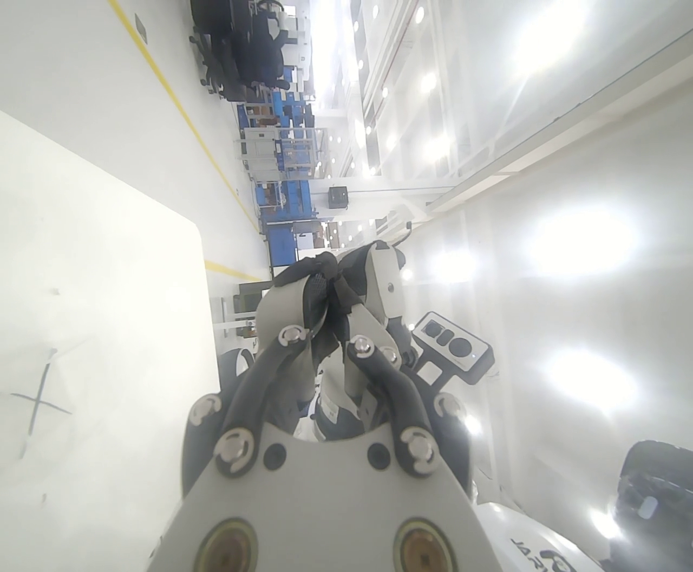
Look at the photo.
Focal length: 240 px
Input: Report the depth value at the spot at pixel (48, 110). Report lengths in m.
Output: About 1.012 m.
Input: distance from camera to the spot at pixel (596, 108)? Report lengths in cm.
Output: About 282.8 cm.
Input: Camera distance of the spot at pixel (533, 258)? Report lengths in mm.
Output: About 3811 mm.
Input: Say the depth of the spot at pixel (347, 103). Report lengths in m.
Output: About 6.202 m.
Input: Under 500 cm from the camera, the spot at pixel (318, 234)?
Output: No.
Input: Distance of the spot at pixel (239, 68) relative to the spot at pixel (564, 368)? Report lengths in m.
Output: About 6.371 m.
